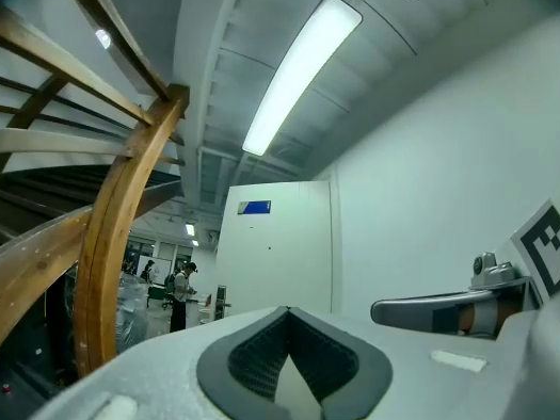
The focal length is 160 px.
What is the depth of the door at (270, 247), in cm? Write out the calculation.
Real size ≈ 82.6 cm
Edge pixels: (217, 248), (331, 247)
Apparent size = √((331 − 217)² + (248 − 247)²) = 114 px
Distance = focal length × real size ÷ apparent size = 160 × 82.6 ÷ 114 = 115.9 cm
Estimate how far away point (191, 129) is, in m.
1.066
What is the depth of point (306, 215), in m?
1.127
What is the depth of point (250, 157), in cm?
140.7
